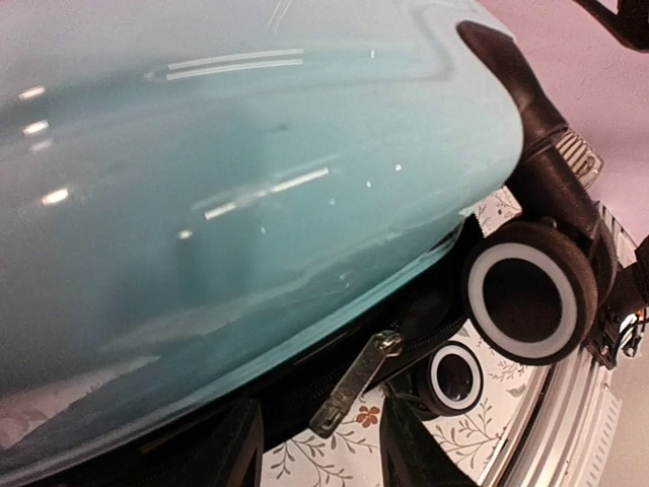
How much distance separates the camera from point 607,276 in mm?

Looks like 103 mm.

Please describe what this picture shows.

The picture shows a close view of a glossy, light blue hard-shell suitcase with dark wheels and a metal zipper pull, with a floral-patterned surface behind it and two dark gripper fingers at the bottom edge.

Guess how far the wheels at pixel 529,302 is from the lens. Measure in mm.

105 mm, roughly.

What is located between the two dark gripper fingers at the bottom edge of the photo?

A metal zipper pull is between the two gripper fingers.

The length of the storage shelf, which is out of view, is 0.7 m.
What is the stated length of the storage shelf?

0.7 m

